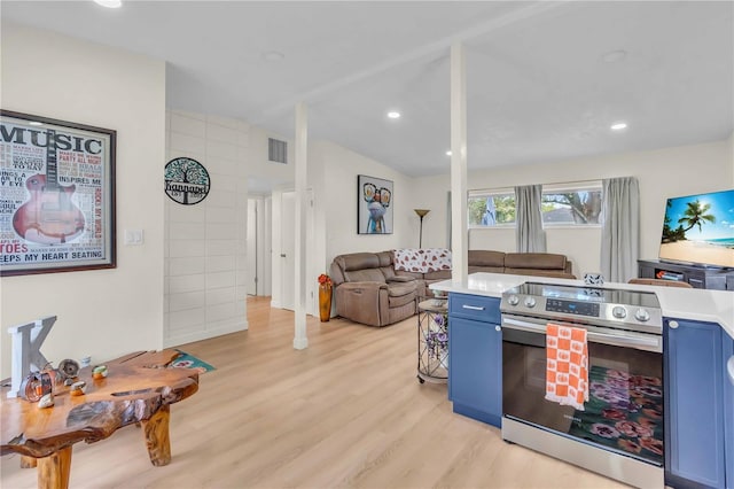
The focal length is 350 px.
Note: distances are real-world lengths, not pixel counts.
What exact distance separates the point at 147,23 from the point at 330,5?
4.10 feet

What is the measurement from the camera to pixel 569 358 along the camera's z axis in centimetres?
177

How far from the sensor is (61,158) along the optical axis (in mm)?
2314

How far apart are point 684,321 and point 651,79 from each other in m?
2.45

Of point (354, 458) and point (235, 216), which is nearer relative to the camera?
point (354, 458)

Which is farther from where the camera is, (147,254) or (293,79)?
(293,79)

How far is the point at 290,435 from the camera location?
213cm

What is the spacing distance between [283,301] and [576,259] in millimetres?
4705

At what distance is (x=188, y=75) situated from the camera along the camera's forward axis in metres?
3.05

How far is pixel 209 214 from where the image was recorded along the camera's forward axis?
4121 millimetres

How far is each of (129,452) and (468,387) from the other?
208 cm

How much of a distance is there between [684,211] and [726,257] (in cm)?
98

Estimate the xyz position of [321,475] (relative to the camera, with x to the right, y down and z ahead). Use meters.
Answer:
(-0.23, 1.19, 1.77)

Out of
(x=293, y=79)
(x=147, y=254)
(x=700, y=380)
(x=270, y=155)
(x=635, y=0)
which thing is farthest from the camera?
(x=270, y=155)

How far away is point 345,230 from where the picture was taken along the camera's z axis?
5.44m

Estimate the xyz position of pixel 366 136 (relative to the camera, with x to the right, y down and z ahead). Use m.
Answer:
(-0.01, -1.52, 4.84)

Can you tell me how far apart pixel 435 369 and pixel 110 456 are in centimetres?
228

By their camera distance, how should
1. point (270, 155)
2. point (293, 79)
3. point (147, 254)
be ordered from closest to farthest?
1. point (147, 254)
2. point (293, 79)
3. point (270, 155)

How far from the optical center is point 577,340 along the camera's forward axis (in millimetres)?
1758

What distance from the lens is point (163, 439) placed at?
6.11 feet

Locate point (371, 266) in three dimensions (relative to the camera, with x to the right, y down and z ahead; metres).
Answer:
(0.07, 0.36, 5.61)

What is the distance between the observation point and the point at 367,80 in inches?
128

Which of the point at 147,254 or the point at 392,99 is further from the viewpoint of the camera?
the point at 392,99
